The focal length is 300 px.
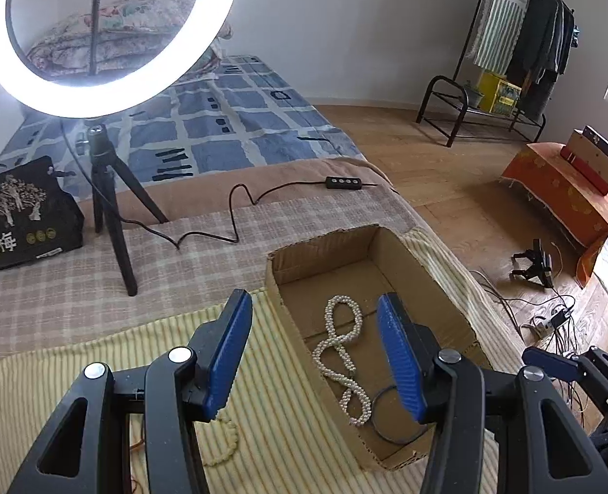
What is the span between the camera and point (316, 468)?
0.763 ft

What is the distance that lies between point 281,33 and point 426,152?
1005 millimetres

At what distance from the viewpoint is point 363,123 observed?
158.5 centimetres

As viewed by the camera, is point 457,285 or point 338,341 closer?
point 338,341

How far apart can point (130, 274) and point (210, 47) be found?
84.1 centimetres

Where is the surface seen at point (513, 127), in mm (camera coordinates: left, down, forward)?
(-2119, -1158, 2299)

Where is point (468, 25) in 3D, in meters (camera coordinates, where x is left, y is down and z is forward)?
(-1.202, -1.587, 1.487)

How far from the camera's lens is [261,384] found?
28.6 centimetres

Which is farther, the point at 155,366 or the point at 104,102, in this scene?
the point at 104,102

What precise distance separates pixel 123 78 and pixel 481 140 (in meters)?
2.282

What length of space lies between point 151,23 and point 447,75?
2.041m

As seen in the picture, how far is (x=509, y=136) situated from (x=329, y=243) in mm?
2701

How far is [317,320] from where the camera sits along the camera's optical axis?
1.121 feet

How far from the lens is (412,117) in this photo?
1823mm

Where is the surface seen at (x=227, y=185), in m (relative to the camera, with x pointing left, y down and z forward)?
(0.131, -0.103, 0.493)

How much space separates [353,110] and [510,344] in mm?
1676

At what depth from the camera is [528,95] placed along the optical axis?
1596mm

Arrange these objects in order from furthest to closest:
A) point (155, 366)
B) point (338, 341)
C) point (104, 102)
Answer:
point (338, 341), point (104, 102), point (155, 366)

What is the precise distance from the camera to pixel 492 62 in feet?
4.465

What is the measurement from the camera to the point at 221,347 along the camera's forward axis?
8.6cm

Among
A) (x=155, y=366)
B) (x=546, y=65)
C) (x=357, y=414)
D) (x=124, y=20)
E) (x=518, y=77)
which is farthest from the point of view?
(x=518, y=77)

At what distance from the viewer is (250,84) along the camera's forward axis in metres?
0.935

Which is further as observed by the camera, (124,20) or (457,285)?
(124,20)
